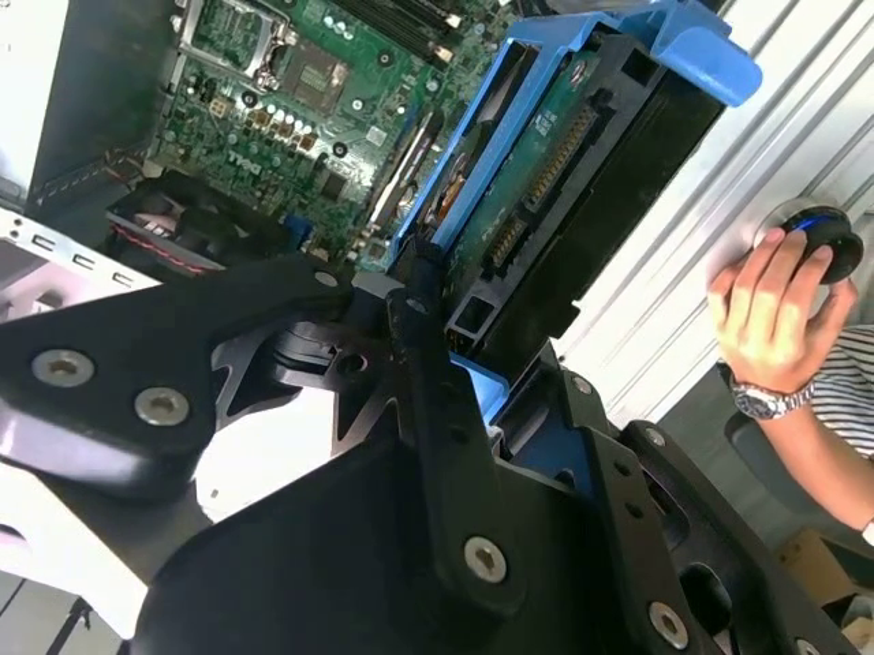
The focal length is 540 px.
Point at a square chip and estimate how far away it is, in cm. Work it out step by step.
Position in the image: (317, 75)
Endpoints: (290, 62), (341, 92)
Span in the image = sqrt((341 - 290)^2 + (92 - 62)^2) = 59 px
True span ≈ 4.1 cm
Depth = focal length * true span / span in the image = 540 * 4.1 / 59 = 37.5 cm
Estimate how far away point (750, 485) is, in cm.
184.0
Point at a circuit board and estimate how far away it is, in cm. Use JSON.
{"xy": [305, 143], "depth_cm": 41.2}
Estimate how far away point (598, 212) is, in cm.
11.9
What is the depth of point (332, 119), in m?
0.408
